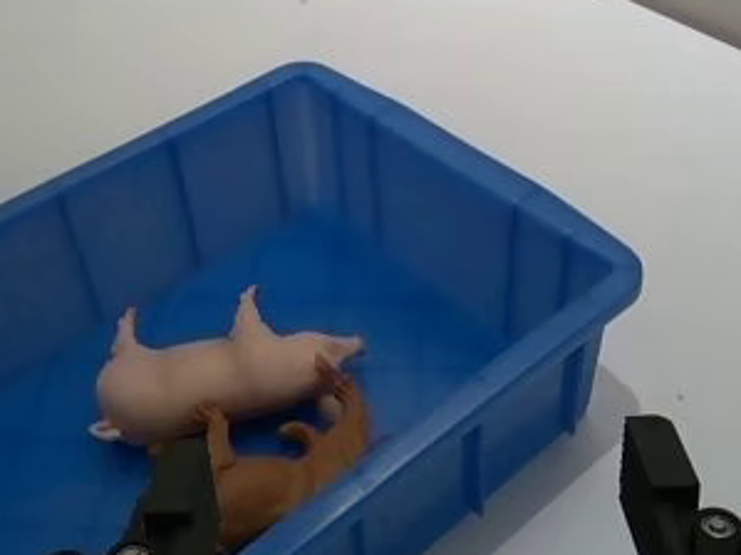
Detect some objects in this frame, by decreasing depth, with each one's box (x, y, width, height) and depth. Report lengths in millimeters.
1. pink toy pig: [89, 285, 275, 161], 330 mm
2. brown toy animal: [201, 357, 171, 198], 301 mm

